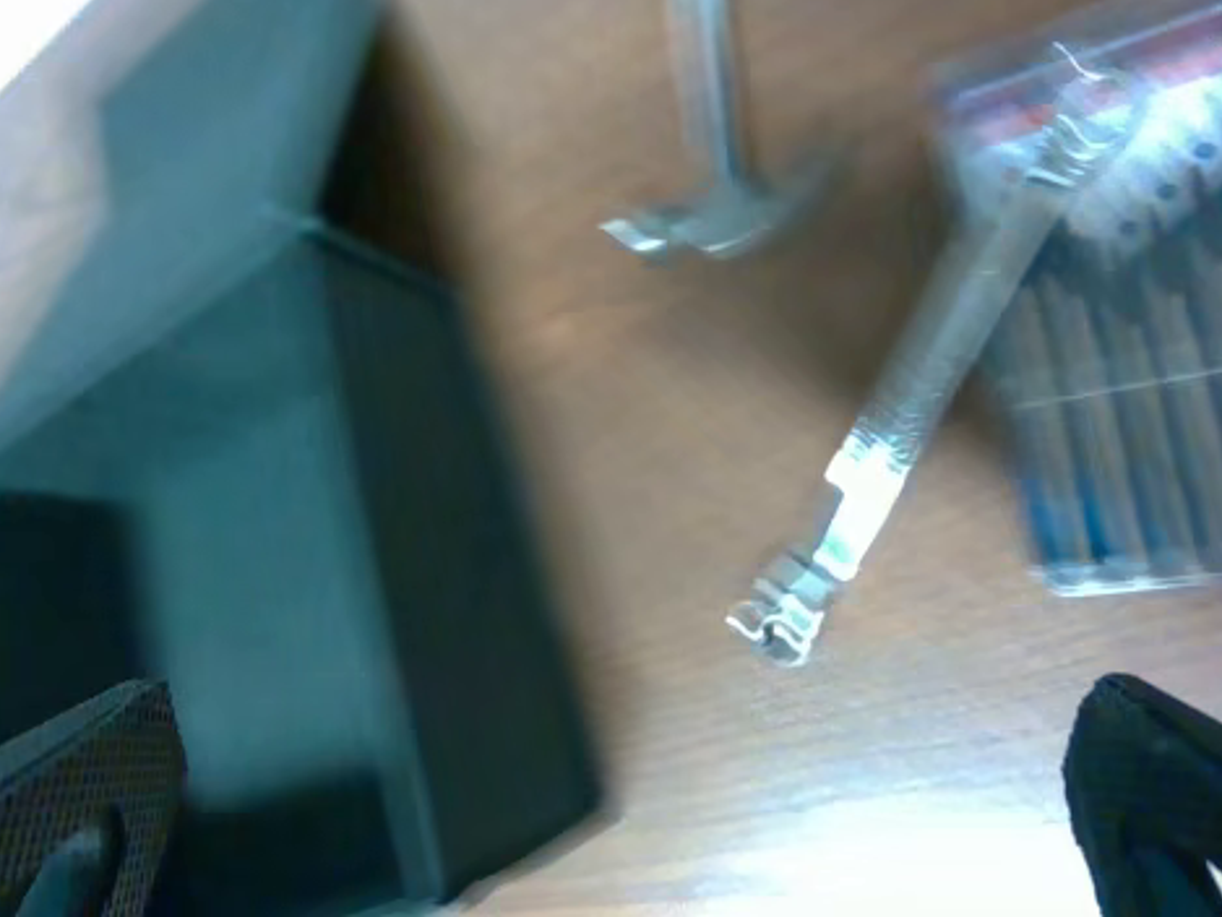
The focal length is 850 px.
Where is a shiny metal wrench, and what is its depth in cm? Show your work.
Pixel: (980, 269)
Endpoints: (767, 654), (1107, 74)
Size in the image = sqrt((1107 - 767)^2 + (654 - 74)^2) = 672 px
Actual size: about 17.7 cm
Depth = focal length * actual size / size in the image = 850 * 17.7 / 672 = 22.4 cm
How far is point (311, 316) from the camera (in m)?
0.232
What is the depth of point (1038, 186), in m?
0.221
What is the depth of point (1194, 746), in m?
0.073
